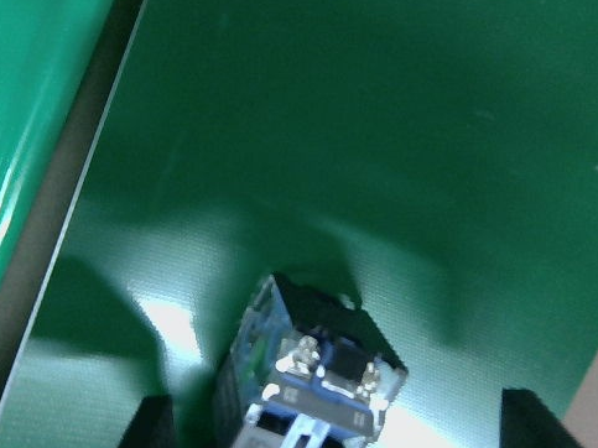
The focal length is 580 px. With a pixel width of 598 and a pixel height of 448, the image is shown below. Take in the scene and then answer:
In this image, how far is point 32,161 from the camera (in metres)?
0.168

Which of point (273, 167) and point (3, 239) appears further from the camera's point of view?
point (3, 239)

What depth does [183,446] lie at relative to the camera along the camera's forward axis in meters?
0.159

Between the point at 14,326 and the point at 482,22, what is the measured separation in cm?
18.8

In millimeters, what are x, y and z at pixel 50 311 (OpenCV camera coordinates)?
(-62, 22, 142)

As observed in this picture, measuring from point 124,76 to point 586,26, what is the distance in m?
0.114

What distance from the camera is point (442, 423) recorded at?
16.8cm

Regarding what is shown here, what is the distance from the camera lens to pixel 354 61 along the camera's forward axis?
137 millimetres

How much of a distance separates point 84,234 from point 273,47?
6.4 cm

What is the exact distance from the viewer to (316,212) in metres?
0.146

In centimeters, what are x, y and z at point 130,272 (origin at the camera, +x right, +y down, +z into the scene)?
(-4.2, 1.2, 14.3)

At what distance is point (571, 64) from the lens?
145 mm

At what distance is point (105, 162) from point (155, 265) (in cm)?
2.8

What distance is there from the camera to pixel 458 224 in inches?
6.00

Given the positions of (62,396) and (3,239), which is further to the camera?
(3,239)

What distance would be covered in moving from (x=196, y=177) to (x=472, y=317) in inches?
3.31

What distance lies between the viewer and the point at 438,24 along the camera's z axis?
0.452 ft

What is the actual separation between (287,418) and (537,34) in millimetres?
109

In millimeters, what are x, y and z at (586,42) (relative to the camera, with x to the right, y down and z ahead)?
(72, -46, 144)

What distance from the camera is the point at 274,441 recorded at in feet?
0.412

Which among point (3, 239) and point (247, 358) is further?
point (3, 239)
